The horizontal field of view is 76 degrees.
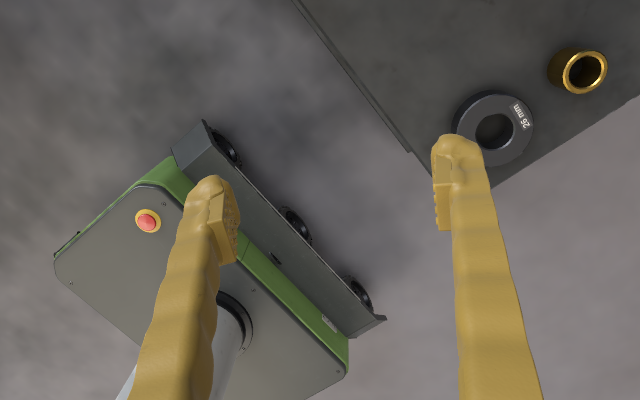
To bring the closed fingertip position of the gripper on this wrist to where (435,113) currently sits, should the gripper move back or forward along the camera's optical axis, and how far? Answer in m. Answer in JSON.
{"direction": "forward", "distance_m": 0.132}

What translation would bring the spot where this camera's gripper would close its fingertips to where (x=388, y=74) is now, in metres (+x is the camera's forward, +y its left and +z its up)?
(0.122, -0.045, 0.083)

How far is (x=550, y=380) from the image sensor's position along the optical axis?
1.18 metres

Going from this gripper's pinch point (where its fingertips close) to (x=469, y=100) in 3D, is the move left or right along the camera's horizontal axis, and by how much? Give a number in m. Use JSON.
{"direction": "right", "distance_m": 0.102}

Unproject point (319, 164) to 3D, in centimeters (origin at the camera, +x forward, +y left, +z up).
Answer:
(93.6, 0.1, 8.1)

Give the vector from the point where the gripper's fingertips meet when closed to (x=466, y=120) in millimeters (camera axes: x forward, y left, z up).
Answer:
(115, -98, 49)

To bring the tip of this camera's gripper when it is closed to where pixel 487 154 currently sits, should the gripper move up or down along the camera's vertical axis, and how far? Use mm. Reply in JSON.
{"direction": "up", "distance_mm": 26}

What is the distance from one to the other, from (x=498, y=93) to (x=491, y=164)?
0.168 ft

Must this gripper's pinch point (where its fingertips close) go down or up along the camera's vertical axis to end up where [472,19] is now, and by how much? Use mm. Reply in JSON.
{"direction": "up", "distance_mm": 115}

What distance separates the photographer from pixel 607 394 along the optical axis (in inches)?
47.06

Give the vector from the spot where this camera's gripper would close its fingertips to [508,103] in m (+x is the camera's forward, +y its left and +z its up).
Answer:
(0.109, -0.125, 0.059)

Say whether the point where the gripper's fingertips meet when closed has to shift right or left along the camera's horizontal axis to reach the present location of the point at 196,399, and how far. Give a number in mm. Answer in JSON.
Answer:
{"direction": "left", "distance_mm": 29}

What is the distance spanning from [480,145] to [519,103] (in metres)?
0.04

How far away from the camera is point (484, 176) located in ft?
0.43

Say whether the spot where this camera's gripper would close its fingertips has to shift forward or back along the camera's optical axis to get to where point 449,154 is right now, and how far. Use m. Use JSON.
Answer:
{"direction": "back", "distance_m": 0.024}

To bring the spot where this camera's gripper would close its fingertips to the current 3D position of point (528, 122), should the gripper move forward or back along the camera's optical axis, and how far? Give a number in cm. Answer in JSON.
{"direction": "forward", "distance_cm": 11.3}

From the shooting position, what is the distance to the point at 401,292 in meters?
1.07

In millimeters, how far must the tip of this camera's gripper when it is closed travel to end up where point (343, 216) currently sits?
819

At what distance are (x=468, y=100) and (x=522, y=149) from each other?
5.3cm

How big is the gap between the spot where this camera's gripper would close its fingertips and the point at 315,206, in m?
0.81
